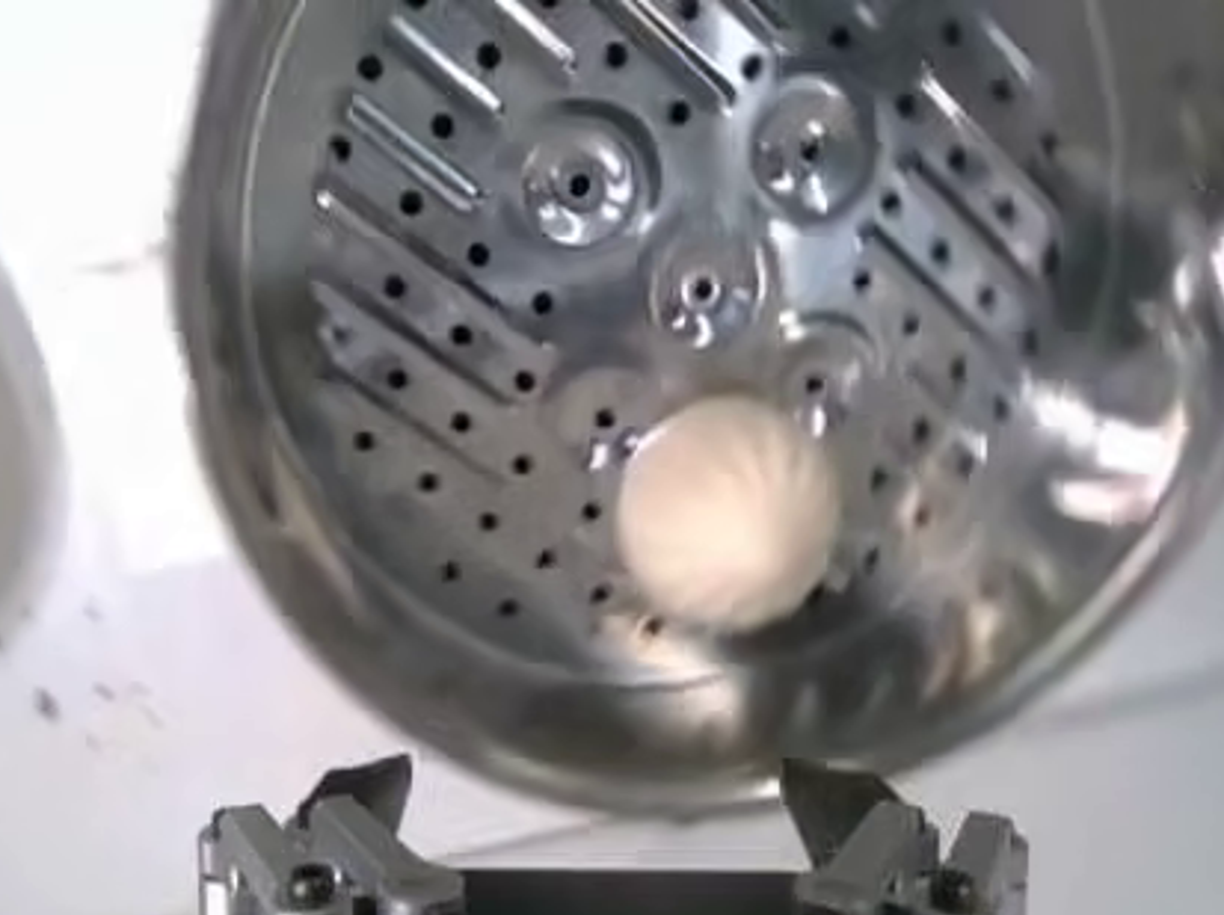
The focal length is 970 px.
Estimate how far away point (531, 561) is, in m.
0.343
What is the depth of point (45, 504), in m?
0.452
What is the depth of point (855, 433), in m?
0.348
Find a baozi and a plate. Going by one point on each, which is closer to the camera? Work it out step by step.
Baozi: at (718, 513), depth ≈ 31.1 cm
Plate: at (10, 445), depth ≈ 43.9 cm
Depths: 31.1 < 43.9
Closer: baozi
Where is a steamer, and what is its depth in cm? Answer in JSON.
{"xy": [487, 300], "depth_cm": 31.1}
